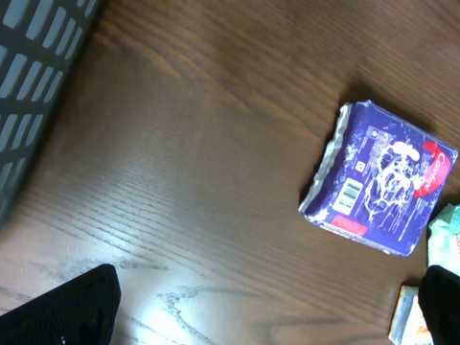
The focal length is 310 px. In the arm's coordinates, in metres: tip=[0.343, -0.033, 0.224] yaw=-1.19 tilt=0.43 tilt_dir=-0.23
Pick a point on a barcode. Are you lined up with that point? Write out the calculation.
Barcode: at (347, 197)
Going straight down, the gripper lands at: (208, 182)
Gap right in the picture ≈ 0.125 m
Gap up in the picture ≈ -0.010 m
Picture right, in the arm's axes = (cos(yaw), sin(yaw)) = (cos(-1.19), sin(-1.19)) = (0.372, -0.928)
Picture up, in the arm's axes = (-sin(yaw), cos(yaw)) = (0.928, 0.372)
Move = gap right × picture right + gap up × picture up = 0.125 × (0.372, -0.928) + (-0.010) × (0.928, 0.372) = (0.037, -0.120) m
New position = tip + move = (0.343, -0.033) + (0.037, -0.120) = (0.380, -0.153) m
Distance to move = √(0.037² + (-0.120)²) = 0.126 m
Lined up (within 0.02 m)? 0.126 ≥ 0.02, so no
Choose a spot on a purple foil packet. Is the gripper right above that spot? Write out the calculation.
Purple foil packet: at (387, 163)
Going straight down, the gripper lands at: (208, 182)
Gap right in the picture ≈ 0.166 m
Gap up in the picture ≈ 0.023 m
Picture right, in the arm's axes = (cos(yaw), sin(yaw)) = (cos(-1.19), sin(-1.19)) = (0.372, -0.928)
Picture up, in the arm's axes = (-sin(yaw), cos(yaw)) = (0.928, 0.372)
Move = gap right × picture right + gap up × picture up = 0.166 × (0.372, -0.928) + 0.023 × (0.928, 0.372) = (0.083, -0.145) m
New position = tip + move = (0.343, -0.033) + (0.083, -0.145) = (0.426, -0.178) m
Distance to move = √(0.083² + (-0.145)²) = 0.167 m
Lined up (within 0.02 m)? 0.167 ≥ 0.02, so no
